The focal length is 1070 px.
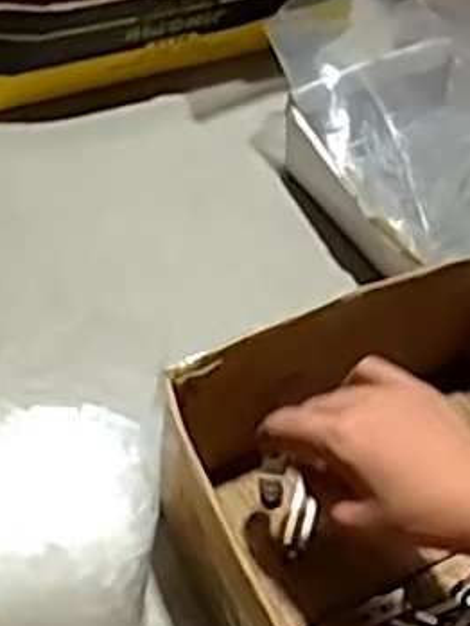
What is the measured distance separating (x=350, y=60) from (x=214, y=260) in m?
0.20

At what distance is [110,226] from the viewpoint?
0.83 meters

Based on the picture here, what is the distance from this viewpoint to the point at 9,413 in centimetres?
61.2

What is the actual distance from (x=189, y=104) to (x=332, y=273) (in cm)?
21.9

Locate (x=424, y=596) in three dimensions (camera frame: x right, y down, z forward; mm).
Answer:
(117, 175, 645)

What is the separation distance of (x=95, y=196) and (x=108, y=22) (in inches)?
5.32

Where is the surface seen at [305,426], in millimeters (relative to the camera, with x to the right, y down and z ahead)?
(37, 59, 553)

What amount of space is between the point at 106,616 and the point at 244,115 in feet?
1.58

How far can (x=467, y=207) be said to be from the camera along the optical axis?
2.610 feet

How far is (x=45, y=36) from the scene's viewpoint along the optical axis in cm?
84.8

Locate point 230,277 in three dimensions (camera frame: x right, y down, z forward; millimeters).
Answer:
(-3, -25, 791)

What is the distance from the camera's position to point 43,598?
1.741 feet

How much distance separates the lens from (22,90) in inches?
34.55

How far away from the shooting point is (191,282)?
0.79m

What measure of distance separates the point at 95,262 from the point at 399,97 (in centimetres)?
26.8

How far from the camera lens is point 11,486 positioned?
0.57 m

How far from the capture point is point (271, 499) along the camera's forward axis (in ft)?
2.19
